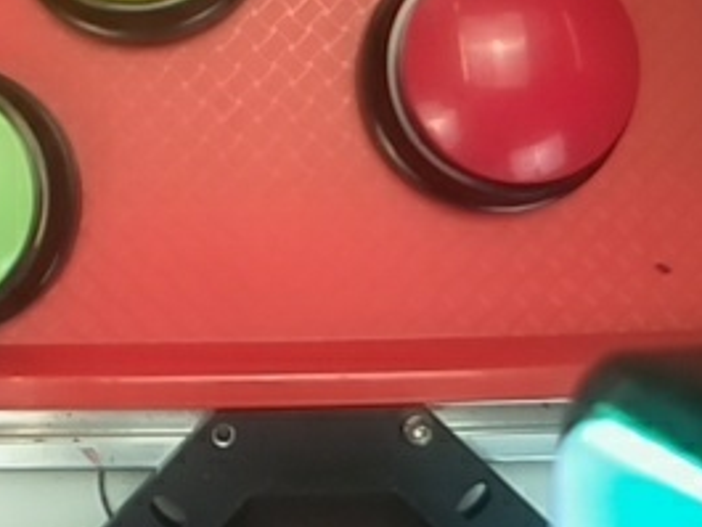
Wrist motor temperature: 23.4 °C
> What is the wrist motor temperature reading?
23.4 °C
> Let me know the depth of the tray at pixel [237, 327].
281mm
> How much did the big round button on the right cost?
The photo can't show what the button cost.
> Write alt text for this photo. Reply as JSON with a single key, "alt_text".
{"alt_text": "Close-up from above of a red textured surface holding a domed red button and parts of two green buttons, with a black bracket and a glowing teal object along the bottom edge."}
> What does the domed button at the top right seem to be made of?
It seems to be made of shiny plastic.
